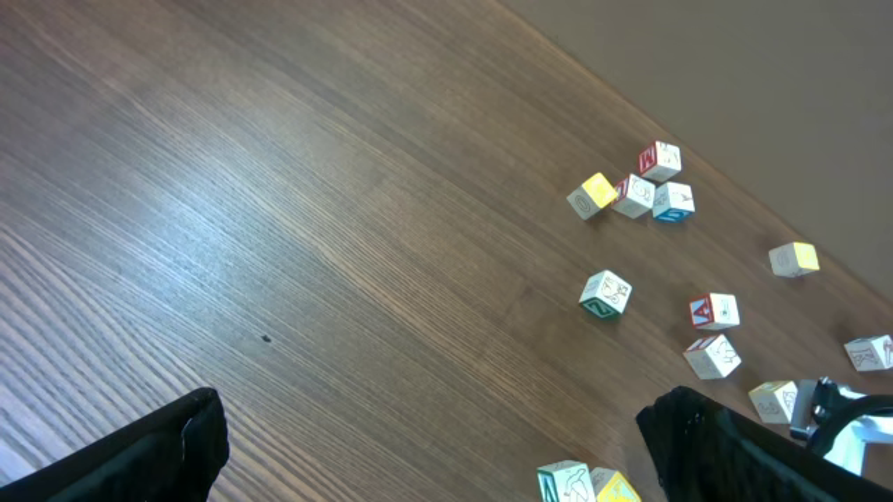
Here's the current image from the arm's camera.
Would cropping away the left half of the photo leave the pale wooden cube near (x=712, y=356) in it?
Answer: Yes.
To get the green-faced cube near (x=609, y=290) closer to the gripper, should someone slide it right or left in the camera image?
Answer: Left.
